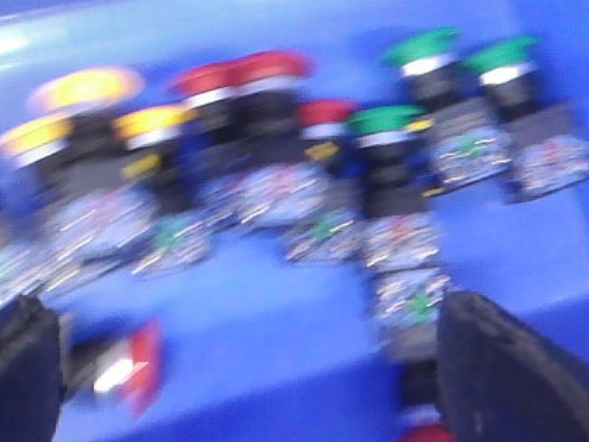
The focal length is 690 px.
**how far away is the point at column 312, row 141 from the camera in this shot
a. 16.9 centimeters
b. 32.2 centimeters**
b

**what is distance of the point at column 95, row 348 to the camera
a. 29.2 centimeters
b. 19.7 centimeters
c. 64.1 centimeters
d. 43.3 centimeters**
a

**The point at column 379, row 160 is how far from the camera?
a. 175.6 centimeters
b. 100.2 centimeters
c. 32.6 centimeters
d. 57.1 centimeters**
c

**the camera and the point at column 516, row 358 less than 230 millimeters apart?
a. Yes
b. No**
a

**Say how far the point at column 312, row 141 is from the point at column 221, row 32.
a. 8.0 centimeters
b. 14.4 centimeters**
a

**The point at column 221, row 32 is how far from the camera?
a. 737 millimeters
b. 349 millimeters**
b

